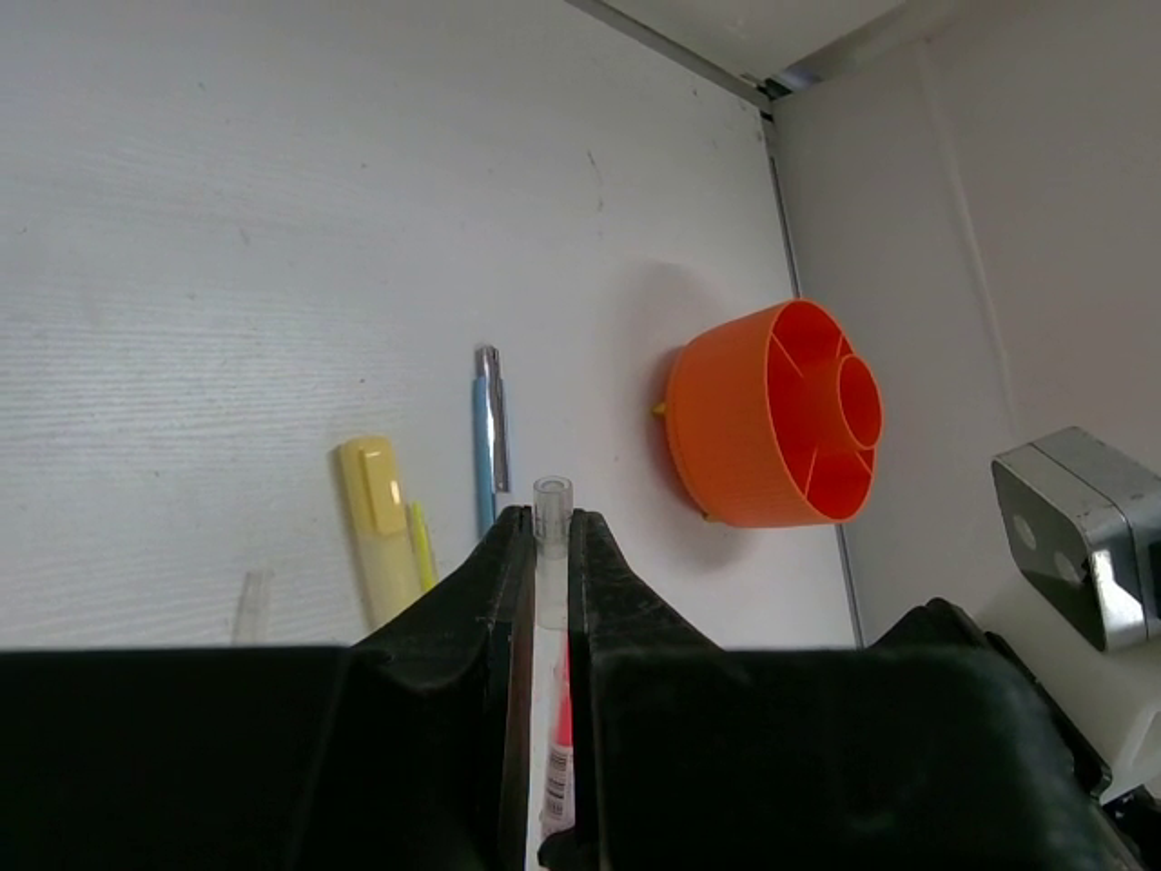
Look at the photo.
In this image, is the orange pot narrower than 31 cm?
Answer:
yep
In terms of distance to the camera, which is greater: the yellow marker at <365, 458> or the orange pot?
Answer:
My answer is the orange pot.
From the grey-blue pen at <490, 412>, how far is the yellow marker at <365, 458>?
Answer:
Somewhere around 8.5 cm.
